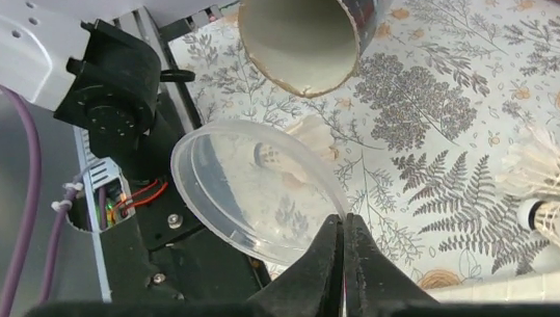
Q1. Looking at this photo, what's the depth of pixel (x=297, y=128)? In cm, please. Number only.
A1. 46.0

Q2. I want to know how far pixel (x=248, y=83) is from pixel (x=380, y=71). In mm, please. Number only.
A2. 155

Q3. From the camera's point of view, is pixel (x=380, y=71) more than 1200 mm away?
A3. no

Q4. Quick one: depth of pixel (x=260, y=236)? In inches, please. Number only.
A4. 6.5

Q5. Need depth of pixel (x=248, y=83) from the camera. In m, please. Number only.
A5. 0.542

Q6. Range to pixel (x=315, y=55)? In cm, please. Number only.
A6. 24.6

